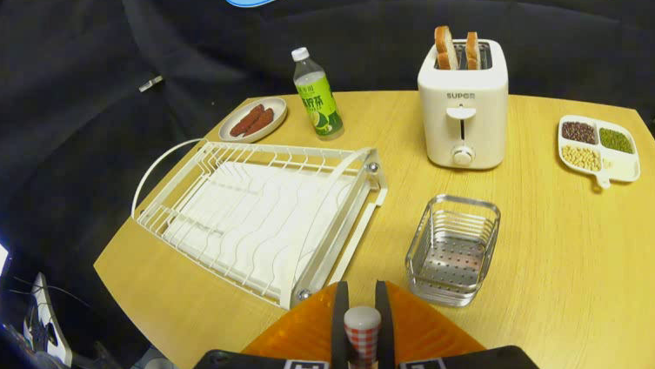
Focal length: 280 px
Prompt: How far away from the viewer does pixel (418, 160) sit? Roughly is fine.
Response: approximately 44 cm

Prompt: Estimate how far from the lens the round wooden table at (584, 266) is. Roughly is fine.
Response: approximately 21 cm

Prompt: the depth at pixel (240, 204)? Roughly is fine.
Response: approximately 50 cm

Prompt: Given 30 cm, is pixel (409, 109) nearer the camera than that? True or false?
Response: false

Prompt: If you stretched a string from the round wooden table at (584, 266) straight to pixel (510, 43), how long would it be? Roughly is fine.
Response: approximately 54 cm

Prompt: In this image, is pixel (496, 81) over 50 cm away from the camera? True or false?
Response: false

